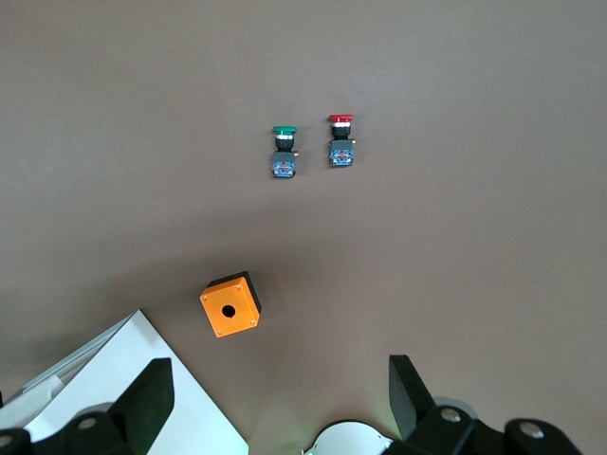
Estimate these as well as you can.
Q1. Please report the distance between the lens and the point at (324, 349).
A1. 67.5 centimetres

Q2. Checking: how far is the point at (324, 349) from the point at (113, 217)?
A2. 43.9 centimetres

Q3. distance camera the point at (375, 111)
A3. 57.6 centimetres

Q4. For the log: distance between the point at (259, 15) and the point at (213, 209)?
A4. 30.8 centimetres

Q5. How far off is the point at (496, 88) from whoever took this picture?
A5. 56.5 centimetres

